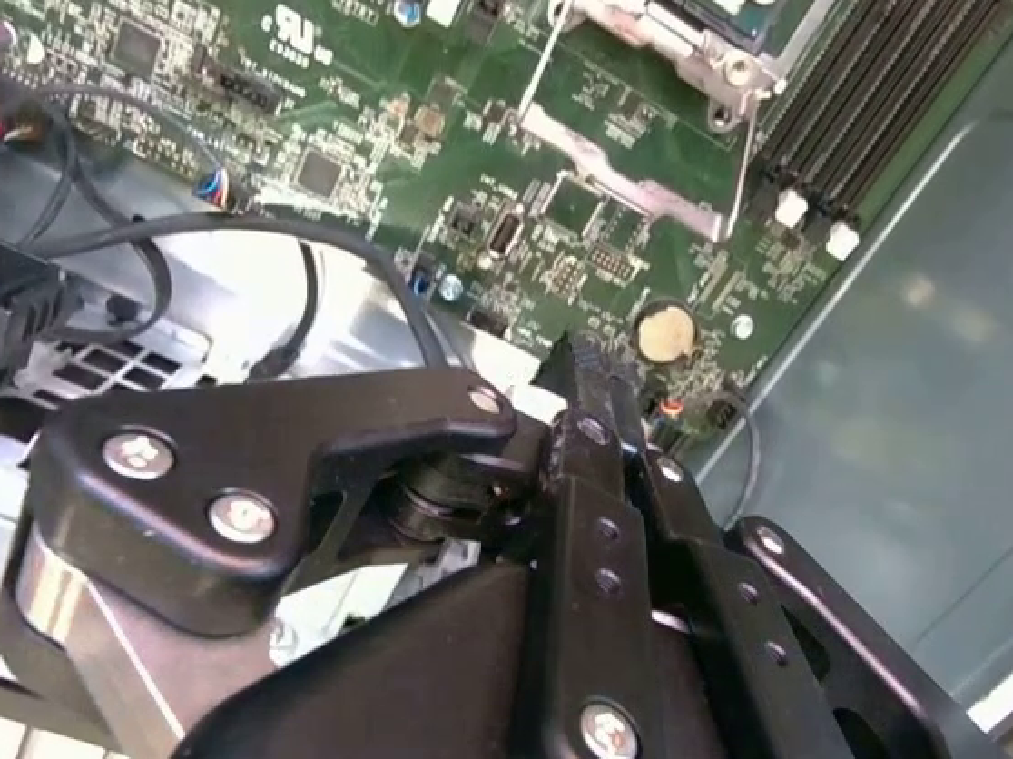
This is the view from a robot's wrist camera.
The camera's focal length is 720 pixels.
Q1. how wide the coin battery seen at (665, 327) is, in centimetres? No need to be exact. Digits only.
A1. 2

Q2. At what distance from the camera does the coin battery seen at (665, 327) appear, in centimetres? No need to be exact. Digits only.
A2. 24

